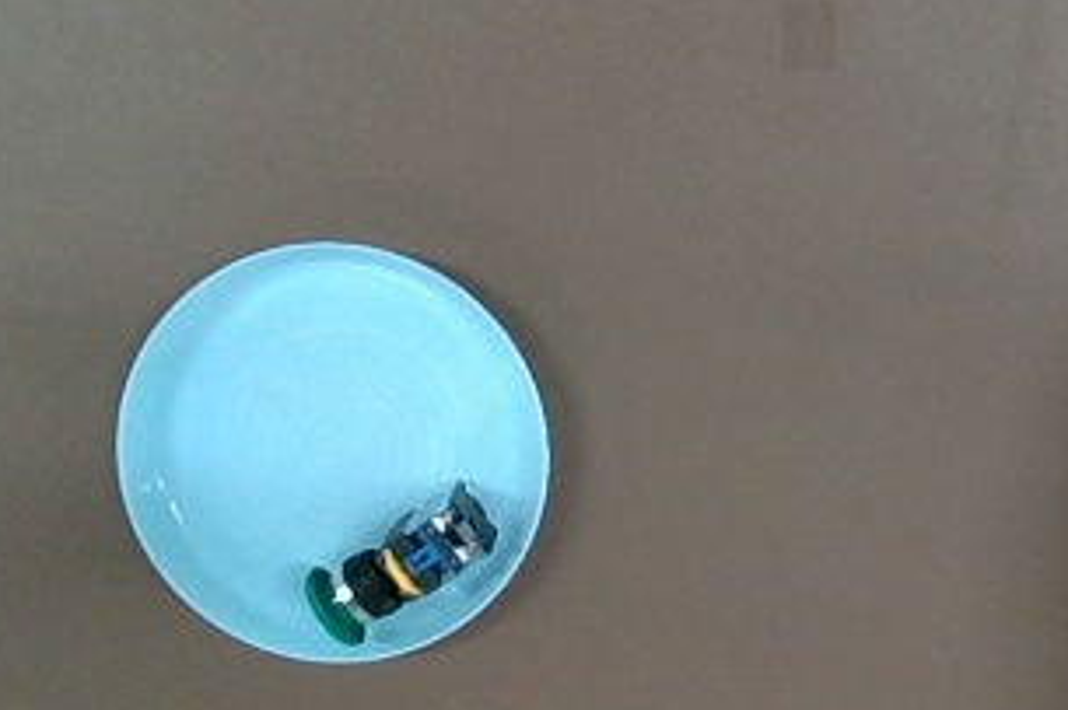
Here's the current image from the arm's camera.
- Does the blue plate measure less than 80 mm from side to side? (Y/N)
- N.
